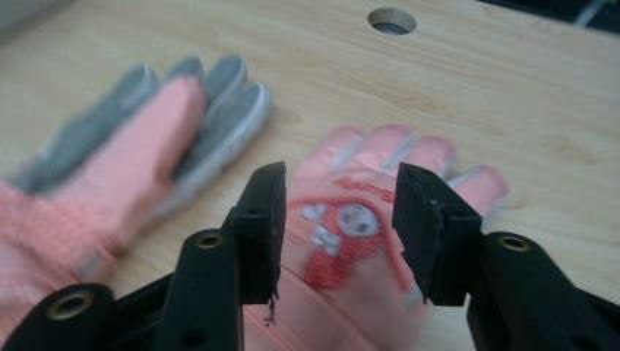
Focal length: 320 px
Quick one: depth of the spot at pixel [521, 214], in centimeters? 20.7 centimeters
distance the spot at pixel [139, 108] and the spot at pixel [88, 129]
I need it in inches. 1.5 inches
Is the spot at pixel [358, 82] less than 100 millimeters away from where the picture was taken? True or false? false
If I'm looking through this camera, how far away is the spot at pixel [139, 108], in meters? 0.179 meters
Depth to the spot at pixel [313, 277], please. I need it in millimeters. 143 millimeters
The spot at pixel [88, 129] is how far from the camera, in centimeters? 18.8 centimeters
